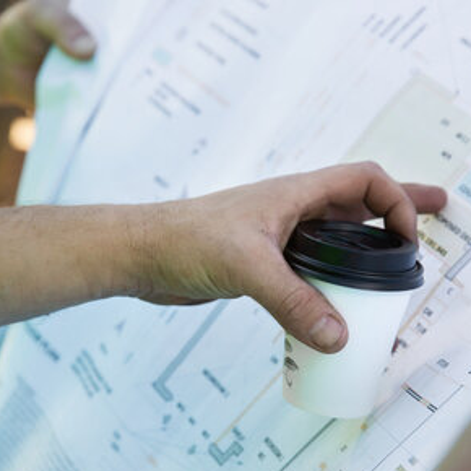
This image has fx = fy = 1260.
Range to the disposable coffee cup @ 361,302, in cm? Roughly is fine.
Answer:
~77 centimetres.
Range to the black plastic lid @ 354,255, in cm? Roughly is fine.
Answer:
~75 centimetres.
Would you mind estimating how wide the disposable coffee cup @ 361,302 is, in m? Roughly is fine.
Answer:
~0.08 metres.
